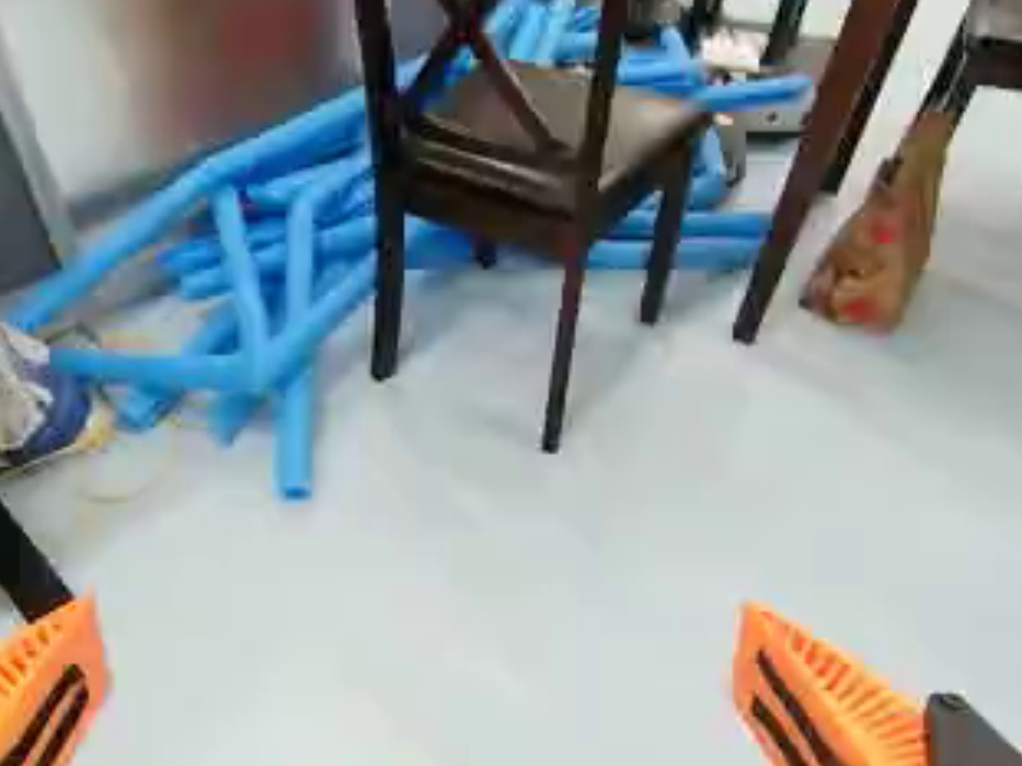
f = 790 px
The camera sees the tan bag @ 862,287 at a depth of 1520 mm.
